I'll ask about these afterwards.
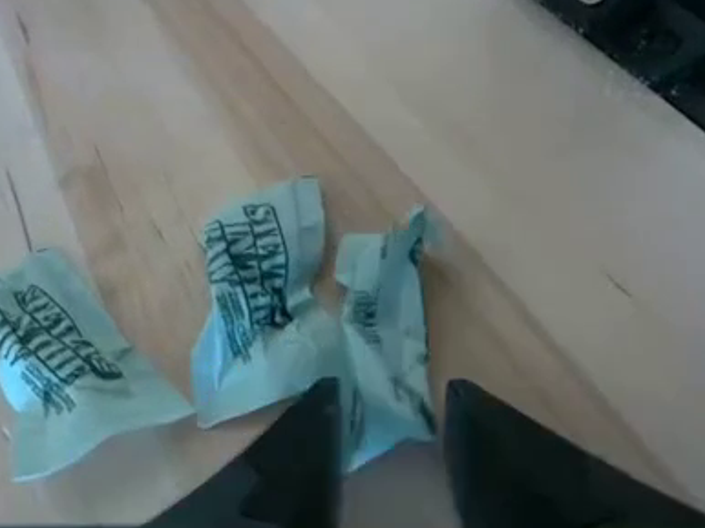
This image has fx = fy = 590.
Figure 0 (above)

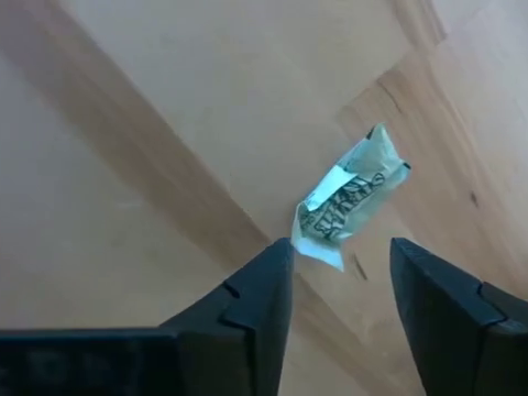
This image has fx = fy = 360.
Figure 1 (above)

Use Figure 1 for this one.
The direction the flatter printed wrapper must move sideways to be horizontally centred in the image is left.
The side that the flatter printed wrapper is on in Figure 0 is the left.
